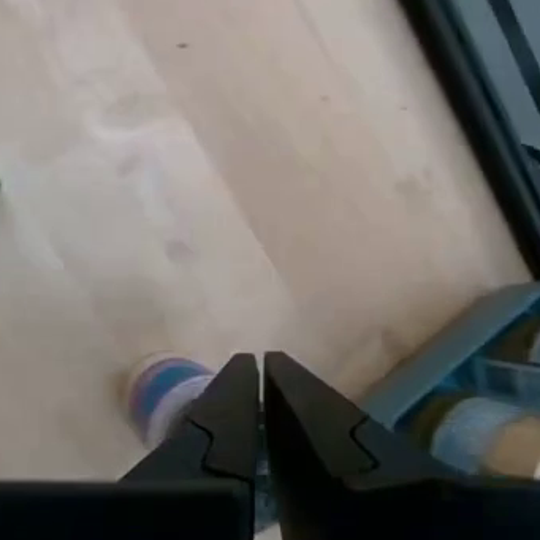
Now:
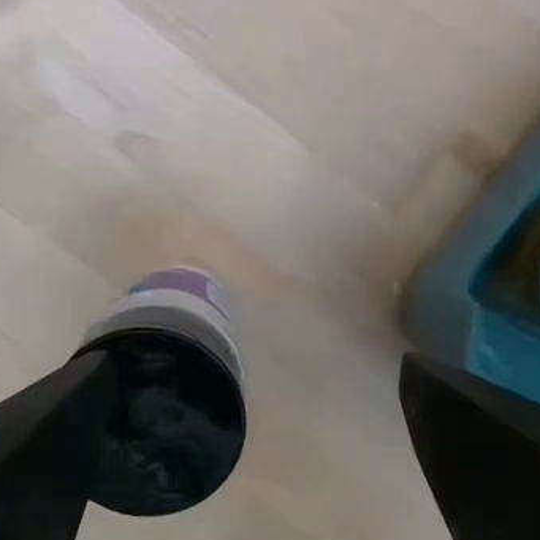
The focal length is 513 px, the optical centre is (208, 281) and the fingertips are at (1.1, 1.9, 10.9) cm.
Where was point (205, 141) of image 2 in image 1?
[228, 269]
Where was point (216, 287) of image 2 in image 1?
[203, 377]
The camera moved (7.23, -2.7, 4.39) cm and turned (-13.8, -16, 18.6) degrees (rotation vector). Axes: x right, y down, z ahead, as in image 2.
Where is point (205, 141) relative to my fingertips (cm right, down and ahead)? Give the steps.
Match in image 1: (228, 269)
Lens distortion: small
Without the rotation = (228, 269) rotated by (13.8, 16, -18.6) degrees = (352, 109)
Shift in x = 352 − 205 = 147 px
Pixels from centre = 352 − 208 = 144 px
Depth = (focal length × move right − pixels from centre × move ahead) / shift = (513 × 7.23 − 144 × 4.39) / 147 = (3708.99 − 632.16) / 147 = 3076.83 / 147 = 20.9 cm
Right of the camera = (x − centre x) × depth / focal length = (205 − 208) × 20.9 / 513 = -0.1 cm
Down from the camera = (y − centre y) × depth / focal length = (141 − 281) × 20.9 / 513 = -5.7 cm
Offset = (right, down, depth) − fingertips = (-0.1, -5.7, 20.9) − (1.1, 1.9, 10.9) = (-1.2, -7.6, 10.0) cm
Would the fingertips close on that exact spot? no
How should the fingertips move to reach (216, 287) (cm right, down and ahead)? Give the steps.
Match in image 1: (203, 377)
Lens distortion: small
Without the rotation = (203, 377) rotated by (13.8, 16, -18.6) degrees = (359, 228)
Shift in x = 359 − 216 = 143 px
Pixels from centre = 359 − 208 = 151 px
Depth = (focal length × move right − pixels from centre × move ahead) / shift = (513 × 7.23 − 151 × 4.39) / 143 = (3708.99 − 662.89) / 143 = 3046.1 / 143 = 21.3 cm
Right of the camera = (x − centre x) × depth / focal length = (216 − 208) × 21.3 / 513 = 0.3 cm
Down from the camera = (y − centre y) × depth / focal length = (287 − 281) × 21.3 / 513 = 0.2 cm
Offset = (right, down, depth) − fingertips = (0.3, 0.2, 21.3) − (1.1, 1.9, 10.9) = (-0.8, -1.7, 10.4) cm
Would the fingertips close on that exact spot? no
